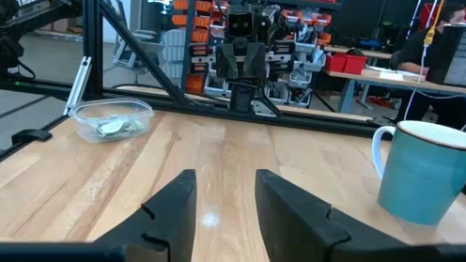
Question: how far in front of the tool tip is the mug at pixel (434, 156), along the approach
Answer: 0.234 meters

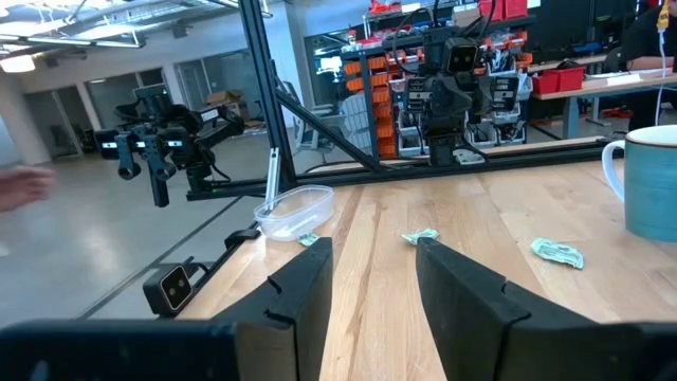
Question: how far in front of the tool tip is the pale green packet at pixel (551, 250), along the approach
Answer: 0.259 meters

